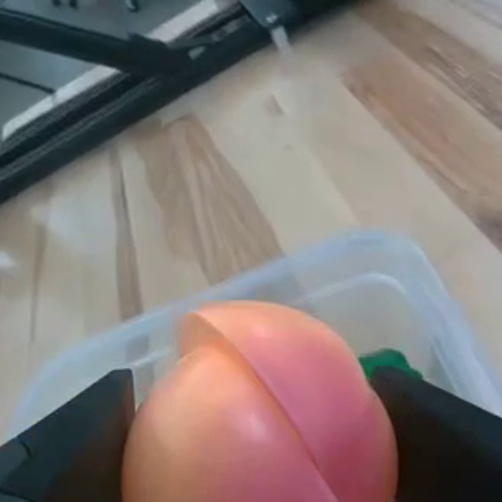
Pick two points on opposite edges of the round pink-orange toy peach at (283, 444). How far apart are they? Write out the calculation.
Physical size ≈ 4.4 cm
Edges: (126, 444), (396, 444)
Apparent size = 396 - 126 = 270 px
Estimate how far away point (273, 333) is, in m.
0.085
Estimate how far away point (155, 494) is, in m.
0.079
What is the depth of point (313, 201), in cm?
31.4
